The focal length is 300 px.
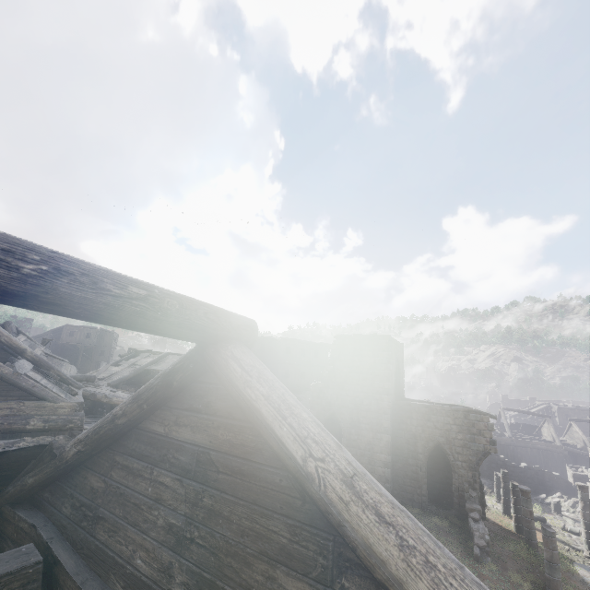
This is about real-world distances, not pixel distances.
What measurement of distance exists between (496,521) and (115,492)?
2704 cm

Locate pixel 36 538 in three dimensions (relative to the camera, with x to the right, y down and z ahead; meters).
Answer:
(-3.30, 3.12, 3.77)

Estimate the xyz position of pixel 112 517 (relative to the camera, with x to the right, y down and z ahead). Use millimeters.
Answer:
(-2036, 2490, 3299)

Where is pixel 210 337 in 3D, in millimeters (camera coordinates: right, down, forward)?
(-865, 439, 3023)

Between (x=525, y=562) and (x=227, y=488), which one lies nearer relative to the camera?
(x=227, y=488)

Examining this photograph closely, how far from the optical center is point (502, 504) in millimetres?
22219

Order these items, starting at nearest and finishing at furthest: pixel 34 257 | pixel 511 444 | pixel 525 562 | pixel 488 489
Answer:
pixel 34 257 → pixel 525 562 → pixel 488 489 → pixel 511 444

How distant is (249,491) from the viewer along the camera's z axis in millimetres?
2486

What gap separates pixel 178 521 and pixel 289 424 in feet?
5.21

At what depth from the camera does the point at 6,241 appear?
6.13 ft

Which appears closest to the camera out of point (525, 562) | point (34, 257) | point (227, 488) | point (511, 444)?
point (34, 257)

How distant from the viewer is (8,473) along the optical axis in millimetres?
4254

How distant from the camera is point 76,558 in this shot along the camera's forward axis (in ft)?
11.0

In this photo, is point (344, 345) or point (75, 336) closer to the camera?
point (344, 345)

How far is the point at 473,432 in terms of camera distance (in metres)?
18.4

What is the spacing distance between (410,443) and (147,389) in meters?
21.0

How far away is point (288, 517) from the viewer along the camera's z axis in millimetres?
2246

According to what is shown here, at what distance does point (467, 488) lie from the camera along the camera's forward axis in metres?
17.5

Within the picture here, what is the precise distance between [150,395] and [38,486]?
263 centimetres

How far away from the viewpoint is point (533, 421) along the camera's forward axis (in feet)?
160

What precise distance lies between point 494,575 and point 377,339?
41.8ft

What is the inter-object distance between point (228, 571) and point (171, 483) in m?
0.99

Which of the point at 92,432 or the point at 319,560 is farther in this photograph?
the point at 92,432
